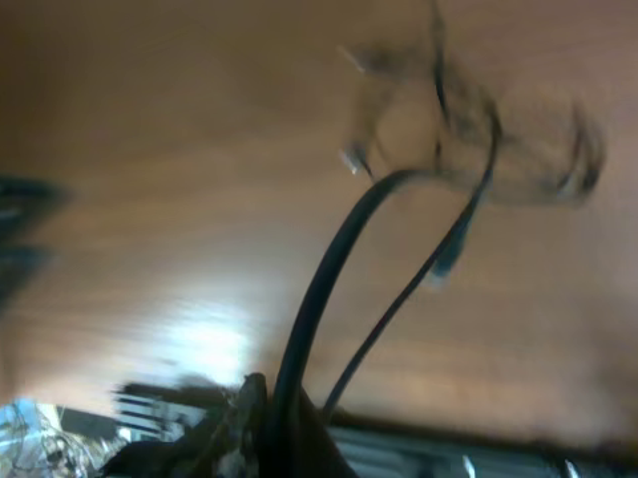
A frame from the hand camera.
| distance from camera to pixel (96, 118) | 54.4 cm |
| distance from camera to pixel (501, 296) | 38.7 cm |
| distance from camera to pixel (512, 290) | 38.2 cm |
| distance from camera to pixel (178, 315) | 55.0 cm |
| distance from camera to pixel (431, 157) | 38.7 cm |
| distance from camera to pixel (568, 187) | 35.2 cm |
